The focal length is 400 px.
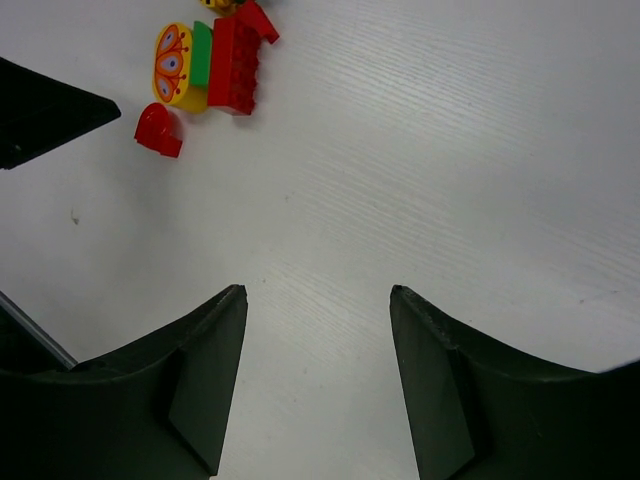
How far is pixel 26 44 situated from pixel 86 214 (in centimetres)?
20.9

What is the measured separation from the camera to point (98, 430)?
0.181 ft

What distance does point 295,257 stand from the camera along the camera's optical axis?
302mm

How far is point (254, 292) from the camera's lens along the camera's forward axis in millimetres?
319

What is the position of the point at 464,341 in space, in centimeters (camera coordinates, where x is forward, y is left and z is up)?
(8.8, -3.3, -2.3)

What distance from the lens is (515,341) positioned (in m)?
0.242

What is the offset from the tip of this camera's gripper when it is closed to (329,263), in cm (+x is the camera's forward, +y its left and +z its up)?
(14.2, -0.9, 0.2)

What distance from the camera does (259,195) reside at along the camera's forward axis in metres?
0.313

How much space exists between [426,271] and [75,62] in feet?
1.315

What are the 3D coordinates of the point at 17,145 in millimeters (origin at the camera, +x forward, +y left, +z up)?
(245, 188, 58)

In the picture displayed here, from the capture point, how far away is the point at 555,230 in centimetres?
23.0

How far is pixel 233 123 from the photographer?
0.321 metres

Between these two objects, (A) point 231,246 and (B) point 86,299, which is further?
(B) point 86,299

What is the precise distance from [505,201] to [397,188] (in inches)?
2.67

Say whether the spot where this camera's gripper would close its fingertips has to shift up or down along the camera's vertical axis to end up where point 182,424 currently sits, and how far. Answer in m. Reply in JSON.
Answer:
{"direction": "down", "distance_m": 0.019}

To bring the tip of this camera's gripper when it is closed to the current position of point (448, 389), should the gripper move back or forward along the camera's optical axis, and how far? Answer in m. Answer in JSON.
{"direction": "back", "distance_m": 0.068}

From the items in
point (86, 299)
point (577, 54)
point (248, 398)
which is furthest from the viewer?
point (86, 299)

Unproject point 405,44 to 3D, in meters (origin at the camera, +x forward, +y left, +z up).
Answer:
(0.262, -0.060, 0.130)

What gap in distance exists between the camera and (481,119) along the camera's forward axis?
244mm

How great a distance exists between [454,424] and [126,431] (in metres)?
0.060

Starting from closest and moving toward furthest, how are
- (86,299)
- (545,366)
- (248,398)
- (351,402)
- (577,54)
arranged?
(545,366) < (577,54) < (351,402) < (248,398) < (86,299)

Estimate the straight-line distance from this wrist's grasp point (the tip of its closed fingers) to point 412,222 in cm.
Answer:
13.6

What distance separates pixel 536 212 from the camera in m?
0.234

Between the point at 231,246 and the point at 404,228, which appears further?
the point at 231,246

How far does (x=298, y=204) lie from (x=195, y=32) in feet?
0.496

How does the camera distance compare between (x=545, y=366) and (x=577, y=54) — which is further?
(x=577, y=54)

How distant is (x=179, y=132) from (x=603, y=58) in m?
0.308
